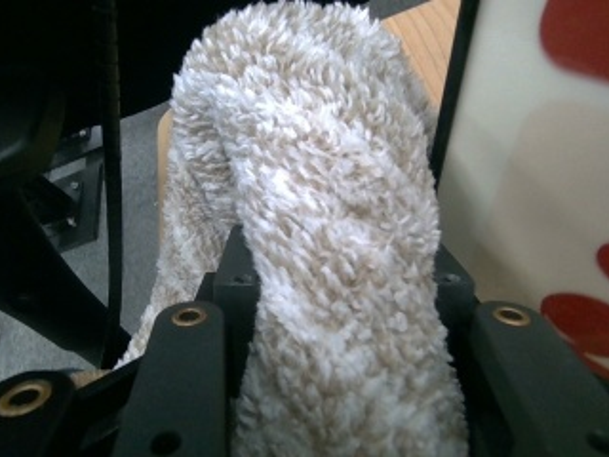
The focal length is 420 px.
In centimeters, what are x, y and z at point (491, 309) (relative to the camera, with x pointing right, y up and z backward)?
(3.4, -1.5, -7.6)

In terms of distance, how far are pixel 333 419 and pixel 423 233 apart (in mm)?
39

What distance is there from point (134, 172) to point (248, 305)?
1.316m

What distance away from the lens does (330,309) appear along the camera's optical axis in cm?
7.3

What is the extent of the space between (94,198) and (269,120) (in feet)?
4.305

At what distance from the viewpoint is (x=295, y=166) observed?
0.273 feet

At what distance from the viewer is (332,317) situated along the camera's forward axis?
0.239 feet

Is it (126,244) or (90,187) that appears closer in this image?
(126,244)

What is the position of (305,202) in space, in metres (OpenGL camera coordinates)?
(0.000, 0.005, -0.081)

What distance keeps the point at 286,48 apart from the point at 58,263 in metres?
0.287

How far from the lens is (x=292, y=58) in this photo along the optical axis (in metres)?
0.091

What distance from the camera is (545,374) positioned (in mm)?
60

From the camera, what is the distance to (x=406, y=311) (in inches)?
2.94

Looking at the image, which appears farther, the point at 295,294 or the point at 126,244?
the point at 126,244

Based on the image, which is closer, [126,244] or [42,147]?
[42,147]

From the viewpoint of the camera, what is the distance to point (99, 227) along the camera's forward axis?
1.184 m

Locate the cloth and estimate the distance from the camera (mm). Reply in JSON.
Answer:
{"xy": [337, 238], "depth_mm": 78}

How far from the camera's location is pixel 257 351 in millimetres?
74
